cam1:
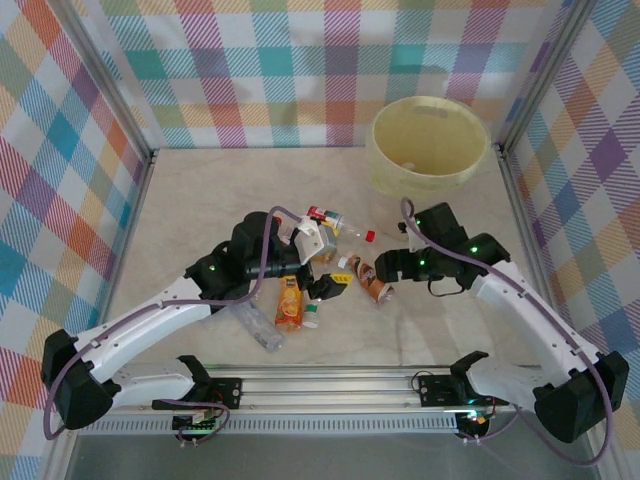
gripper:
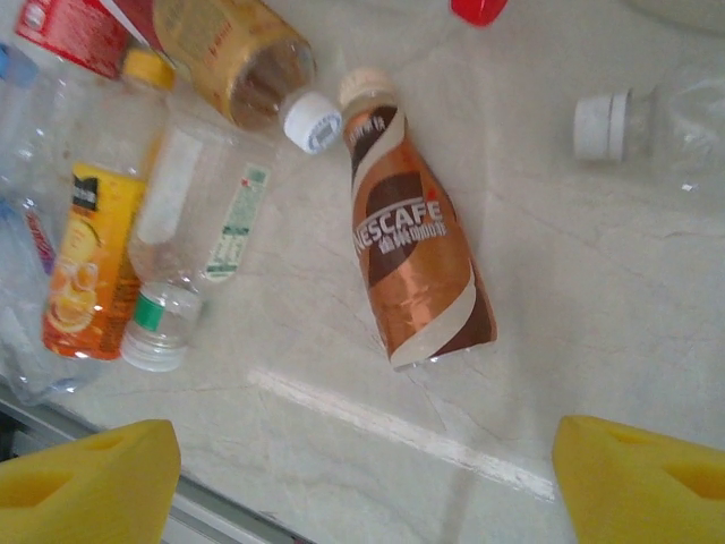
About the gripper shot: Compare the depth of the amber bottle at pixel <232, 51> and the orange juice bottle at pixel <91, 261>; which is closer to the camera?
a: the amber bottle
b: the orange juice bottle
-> a
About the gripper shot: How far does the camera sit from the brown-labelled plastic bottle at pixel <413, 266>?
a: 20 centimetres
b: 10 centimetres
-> a
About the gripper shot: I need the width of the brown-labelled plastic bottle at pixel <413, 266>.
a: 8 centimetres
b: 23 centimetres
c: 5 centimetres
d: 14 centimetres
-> c
